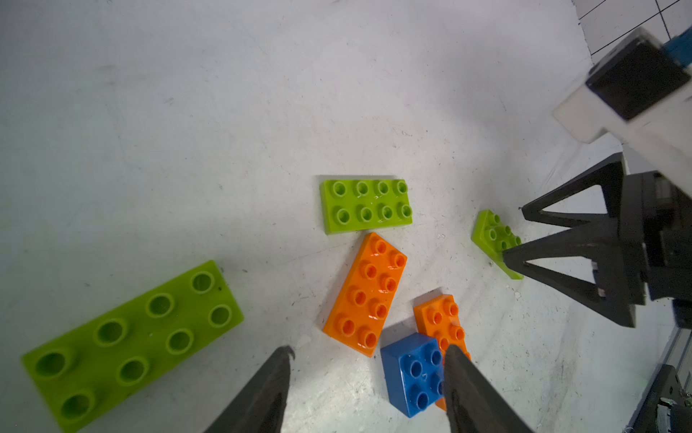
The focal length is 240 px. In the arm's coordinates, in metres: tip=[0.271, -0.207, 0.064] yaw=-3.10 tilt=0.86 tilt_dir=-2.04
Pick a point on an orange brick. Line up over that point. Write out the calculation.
Orange brick: at (359, 313)
Spot straight below the gripper: (312, 333)
Error right in the picture: about 0.024 m
Error up in the picture: about 0.010 m
Picture right, in the arm's axes = (cos(yaw), sin(yaw)) = (cos(-3.10), sin(-3.10)) = (-0.999, -0.042)
Picture up, in the arm's axes = (-sin(yaw), cos(yaw)) = (0.042, -0.999)
Move = error right * picture right + error up * picture up = 0.024 * (-0.999, -0.042) + 0.010 * (0.042, -0.999) = (-0.024, -0.011) m
Target = tip + move = (0.271, -0.207) + (-0.024, -0.011) = (0.247, -0.218) m
Distance to move = sqrt((-0.024)^2 + (-0.011)^2) = 0.026 m
Already lined up (within 0.02 m)? 0.026 >= 0.02, so no
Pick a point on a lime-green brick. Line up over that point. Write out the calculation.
Lime-green brick: at (97, 364)
Spot straight below the gripper: (312, 333)
Error right in the picture: about -0.085 m
Error up in the picture: about -0.001 m
Picture right, in the arm's axes = (cos(yaw), sin(yaw)) = (cos(-3.10), sin(-3.10)) = (-0.999, -0.042)
Picture up, in the arm's axes = (-sin(yaw), cos(yaw)) = (0.042, -0.999)
Move = error right * picture right + error up * picture up = -0.085 * (-0.999, -0.042) + (-0.001) * (0.042, -0.999) = (0.085, 0.005) m
Target = tip + move = (0.271, -0.207) + (0.085, 0.005) = (0.356, -0.202) m
Distance to move = sqrt(0.085^2 + 0.005^2) = 0.085 m
Already lined up (within 0.02 m)? 0.085 >= 0.02, so no
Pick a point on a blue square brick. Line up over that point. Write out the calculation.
Blue square brick: at (412, 358)
Spot straight below the gripper: (312, 333)
Error right in the picture: about 0.052 m
Error up in the picture: about -0.014 m
Picture right, in the arm's axes = (cos(yaw), sin(yaw)) = (cos(-3.10), sin(-3.10)) = (-0.999, -0.042)
Picture up, in the arm's axes = (-sin(yaw), cos(yaw)) = (0.042, -0.999)
Move = error right * picture right + error up * picture up = 0.052 * (-0.999, -0.042) + (-0.014) * (0.042, -0.999) = (-0.053, 0.012) m
Target = tip + move = (0.271, -0.207) + (-0.053, 0.012) = (0.218, -0.195) m
Distance to move = sqrt((-0.053)^2 + 0.012^2) = 0.054 m
Already lined up (within 0.02 m)? 0.054 >= 0.02, so no
